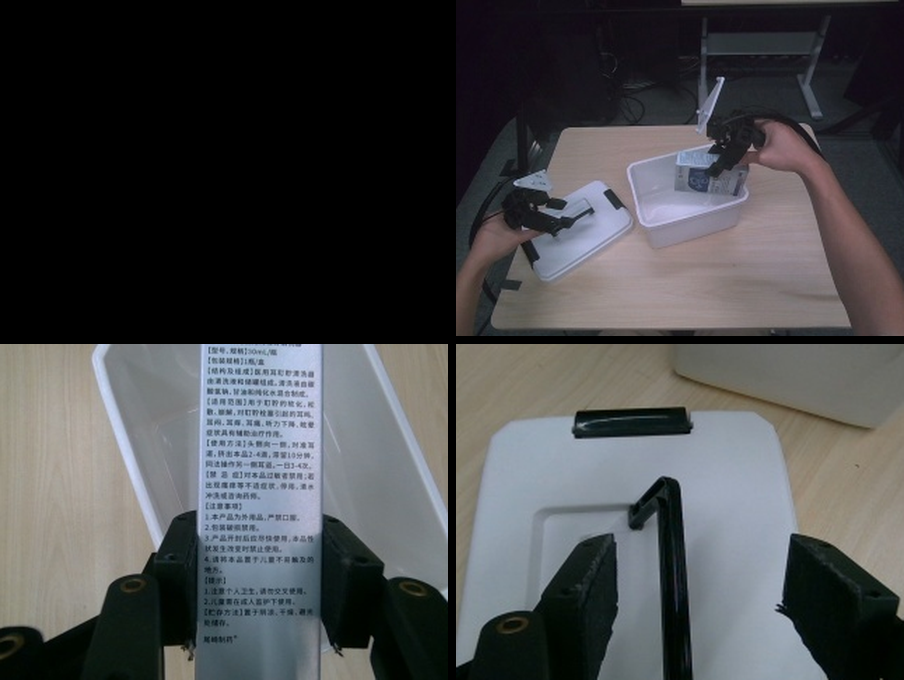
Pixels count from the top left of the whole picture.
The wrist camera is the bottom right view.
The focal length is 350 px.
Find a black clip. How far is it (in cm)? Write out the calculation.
Location: (632, 421)
Edge pixels: (573, 425), (689, 420)
Size in the image = sqrt((689 - 573)^2 + (425 - 420)^2) = 116 px
Actual size: about 6.8 cm
Distance from the camera = focal length * actual size / size in the image = 350 * 6.8 / 116 = 20.5 cm
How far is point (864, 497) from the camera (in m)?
0.222
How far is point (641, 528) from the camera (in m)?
0.188
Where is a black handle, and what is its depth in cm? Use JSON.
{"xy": [673, 603], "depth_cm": 12.8}
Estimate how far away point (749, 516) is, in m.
0.189
